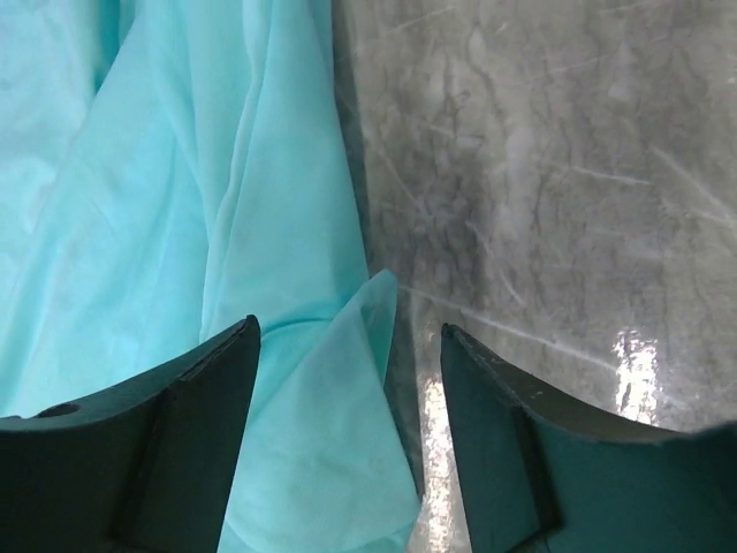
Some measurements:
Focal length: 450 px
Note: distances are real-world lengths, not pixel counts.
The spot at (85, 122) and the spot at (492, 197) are 0.222 m apart.
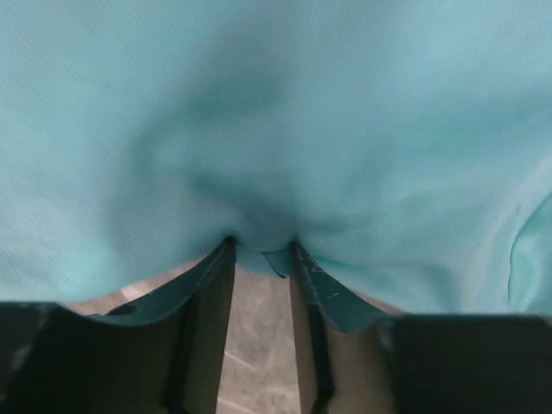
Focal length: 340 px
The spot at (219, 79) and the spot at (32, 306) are 0.107 m apart.
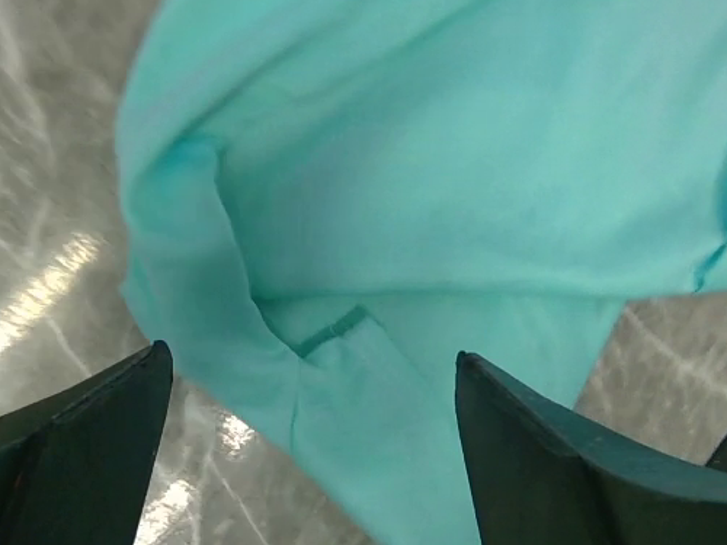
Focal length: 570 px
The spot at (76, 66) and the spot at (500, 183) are 0.202 m apart.
